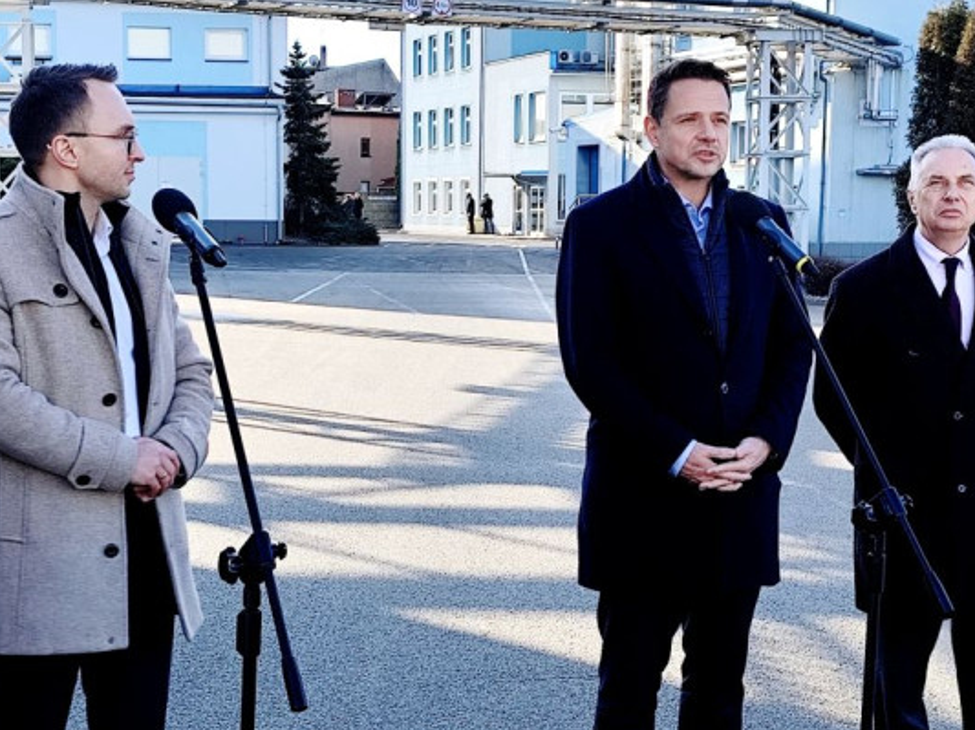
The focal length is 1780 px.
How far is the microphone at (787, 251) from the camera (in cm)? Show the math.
Edge pixels: (762, 218), (817, 278)
Actual size across the line of sight ≈ 19.6 cm
Size in pixels = sqrt((817 - 762)^2 + (278 - 218)^2) = 81 px
Depth = focal length * actual size / size in pixels = 1780 * 19.6 / 81 = 430.7 cm
